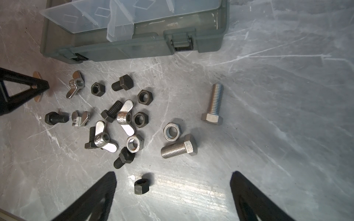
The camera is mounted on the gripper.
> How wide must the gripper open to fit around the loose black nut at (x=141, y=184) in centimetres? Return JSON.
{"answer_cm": 2}
